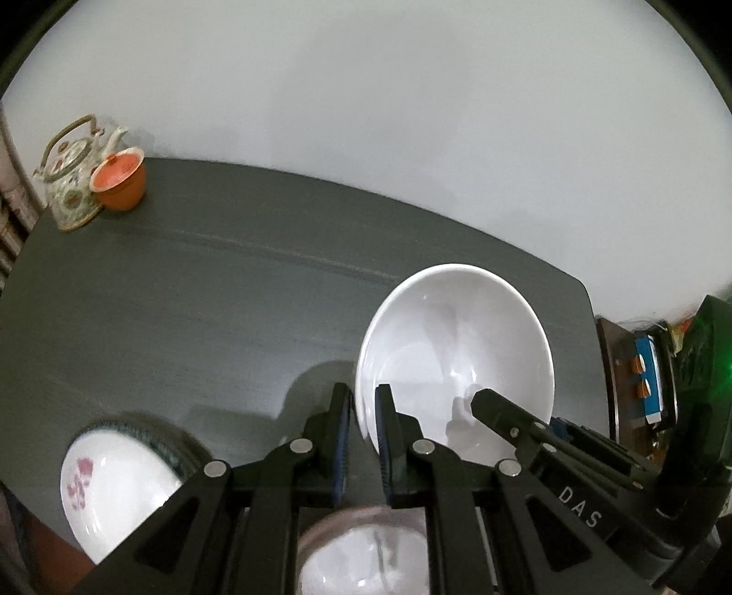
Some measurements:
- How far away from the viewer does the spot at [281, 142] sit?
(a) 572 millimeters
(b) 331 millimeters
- (b) 331 millimeters
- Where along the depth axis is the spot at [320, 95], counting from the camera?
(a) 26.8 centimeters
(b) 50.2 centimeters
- (a) 26.8 centimeters
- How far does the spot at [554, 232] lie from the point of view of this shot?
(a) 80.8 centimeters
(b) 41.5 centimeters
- (b) 41.5 centimeters
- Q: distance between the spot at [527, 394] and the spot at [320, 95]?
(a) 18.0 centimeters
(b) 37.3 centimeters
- (b) 37.3 centimeters
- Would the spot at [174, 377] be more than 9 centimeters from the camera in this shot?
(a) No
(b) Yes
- (b) Yes
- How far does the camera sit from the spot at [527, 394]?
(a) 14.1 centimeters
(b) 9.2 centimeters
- (a) 14.1 centimeters
